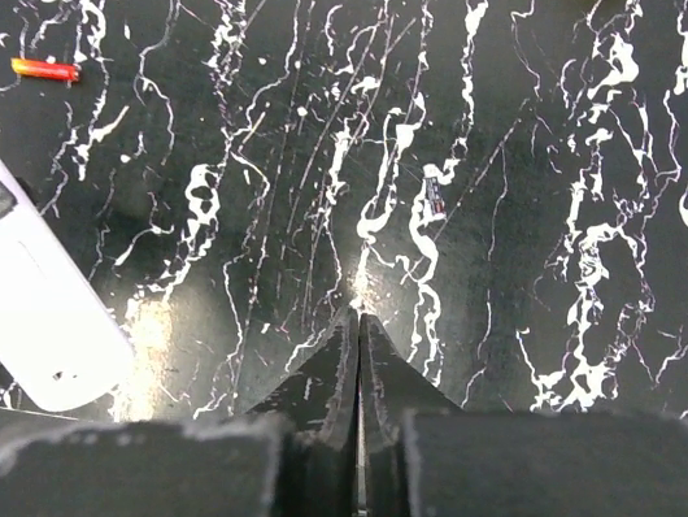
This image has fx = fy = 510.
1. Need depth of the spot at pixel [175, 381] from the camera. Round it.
Roughly 38 centimetres.
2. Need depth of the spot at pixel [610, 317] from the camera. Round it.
Roughly 39 centimetres.
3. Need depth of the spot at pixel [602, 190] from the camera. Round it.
Roughly 39 centimetres.
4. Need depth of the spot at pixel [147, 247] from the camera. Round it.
Roughly 38 centimetres.
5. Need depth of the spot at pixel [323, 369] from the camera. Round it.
Roughly 10 centimetres.
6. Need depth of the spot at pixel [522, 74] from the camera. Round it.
Roughly 40 centimetres.
